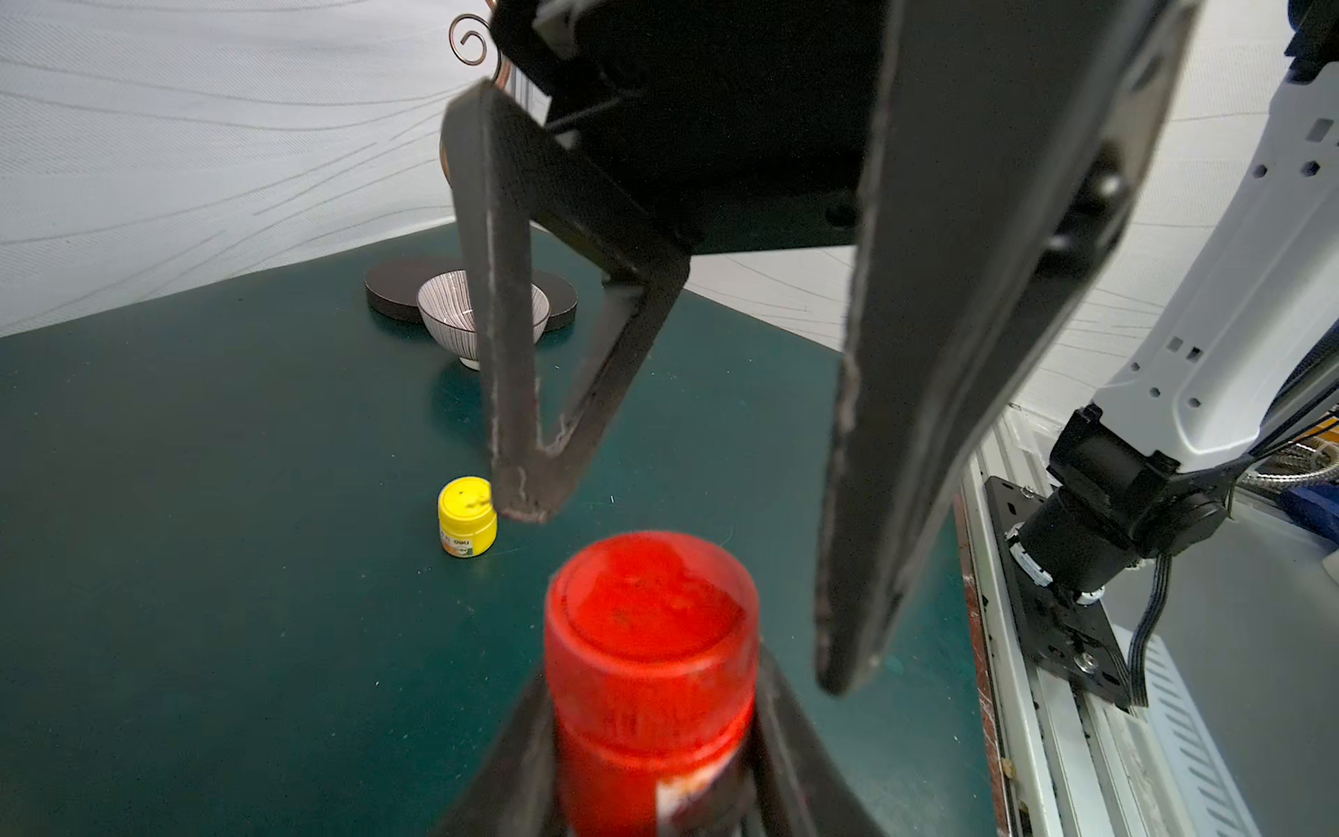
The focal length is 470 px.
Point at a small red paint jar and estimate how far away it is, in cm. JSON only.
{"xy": [653, 600], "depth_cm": 7.4}
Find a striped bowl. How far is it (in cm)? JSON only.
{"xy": [443, 294], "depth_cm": 42.9}
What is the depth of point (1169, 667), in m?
0.337
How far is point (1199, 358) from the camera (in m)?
0.283
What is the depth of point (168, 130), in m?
0.388
